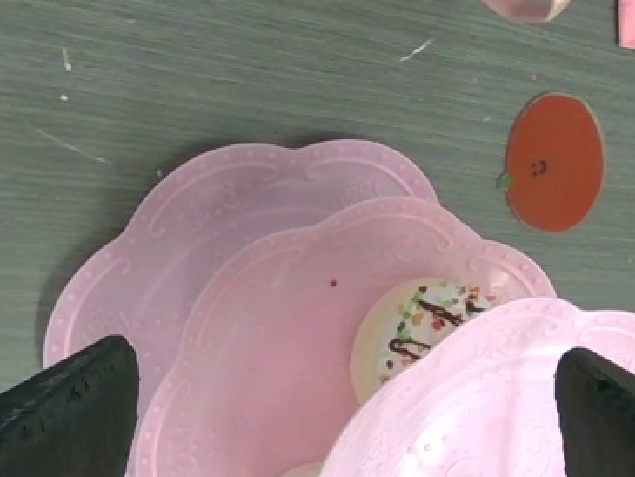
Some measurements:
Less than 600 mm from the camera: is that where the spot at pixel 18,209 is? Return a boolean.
True
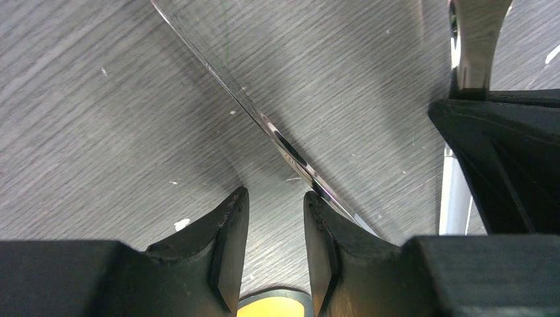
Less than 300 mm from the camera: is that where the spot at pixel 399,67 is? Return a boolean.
True
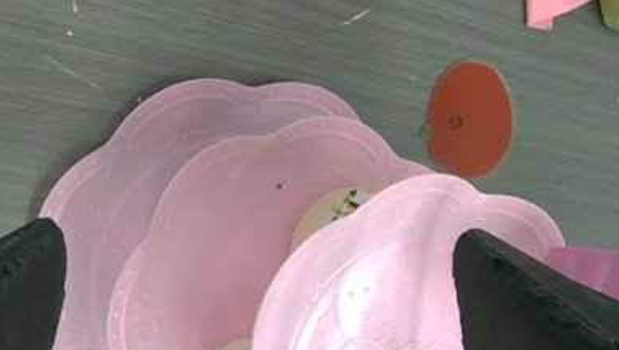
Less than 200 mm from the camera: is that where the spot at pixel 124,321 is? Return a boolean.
False
